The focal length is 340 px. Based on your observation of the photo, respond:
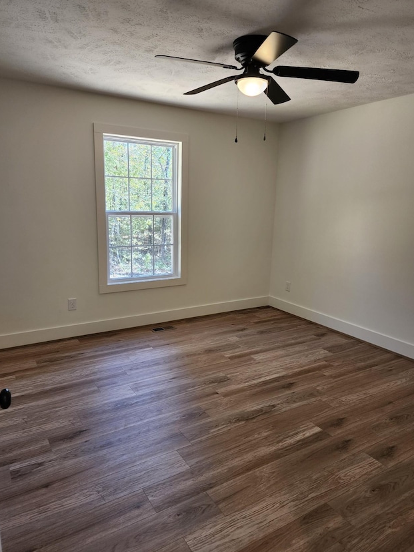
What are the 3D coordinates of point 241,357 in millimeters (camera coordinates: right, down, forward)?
(336, 788, 3345)

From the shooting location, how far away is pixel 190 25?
2.04 metres

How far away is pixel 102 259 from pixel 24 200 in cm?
94

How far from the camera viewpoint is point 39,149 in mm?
3263

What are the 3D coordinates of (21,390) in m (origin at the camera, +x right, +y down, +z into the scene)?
(-1.43, 0.88, 2.65)

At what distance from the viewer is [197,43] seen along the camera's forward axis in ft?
7.52

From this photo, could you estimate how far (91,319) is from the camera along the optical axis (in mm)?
3808

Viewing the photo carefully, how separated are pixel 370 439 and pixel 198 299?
8.80ft

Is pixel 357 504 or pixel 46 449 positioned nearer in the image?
pixel 357 504

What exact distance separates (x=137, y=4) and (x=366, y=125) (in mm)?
2700

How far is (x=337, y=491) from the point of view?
1.79m

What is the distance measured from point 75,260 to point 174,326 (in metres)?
1.36

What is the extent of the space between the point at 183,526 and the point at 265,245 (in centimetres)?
384

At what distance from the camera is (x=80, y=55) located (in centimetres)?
248

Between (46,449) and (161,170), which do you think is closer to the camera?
(46,449)

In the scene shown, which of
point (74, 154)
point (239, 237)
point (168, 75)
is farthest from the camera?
point (239, 237)

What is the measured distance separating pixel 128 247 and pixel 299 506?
3.03 meters

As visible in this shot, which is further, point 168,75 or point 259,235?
point 259,235

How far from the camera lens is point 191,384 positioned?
281 centimetres

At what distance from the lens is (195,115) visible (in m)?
4.04

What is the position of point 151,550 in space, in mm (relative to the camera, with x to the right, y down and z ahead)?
(-233, 1156, 1458)

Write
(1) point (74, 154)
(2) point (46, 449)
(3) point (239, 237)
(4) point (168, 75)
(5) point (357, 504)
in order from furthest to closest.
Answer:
(3) point (239, 237), (1) point (74, 154), (4) point (168, 75), (2) point (46, 449), (5) point (357, 504)

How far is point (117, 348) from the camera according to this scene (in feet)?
11.5
